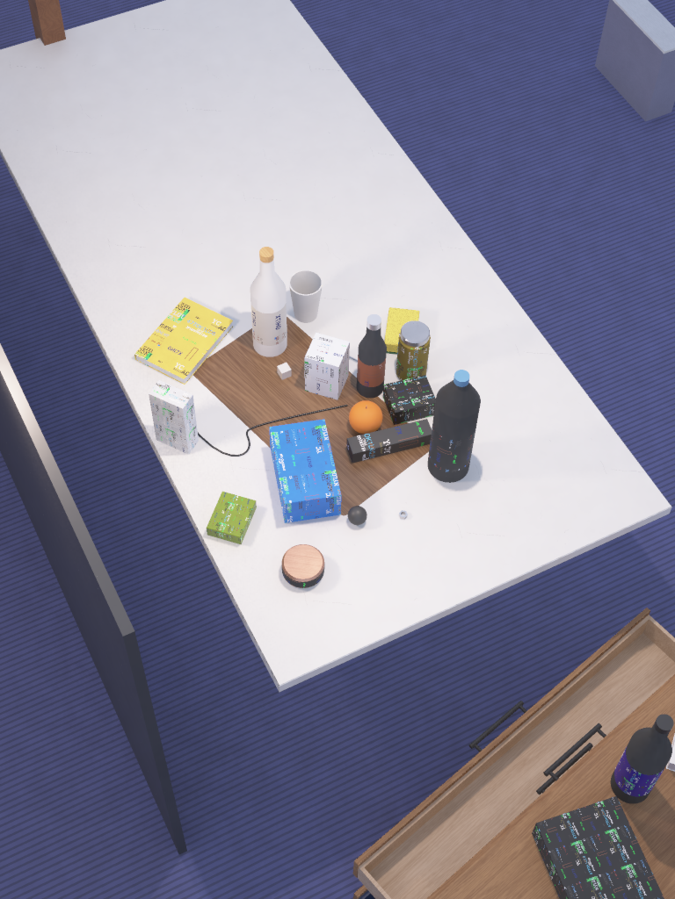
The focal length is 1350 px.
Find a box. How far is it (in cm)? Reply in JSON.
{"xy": [305, 471], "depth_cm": 274.0}
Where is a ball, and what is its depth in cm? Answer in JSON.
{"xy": [357, 515], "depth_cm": 272.9}
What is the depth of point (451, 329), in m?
3.052
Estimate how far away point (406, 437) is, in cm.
283.9
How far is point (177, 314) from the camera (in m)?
3.036
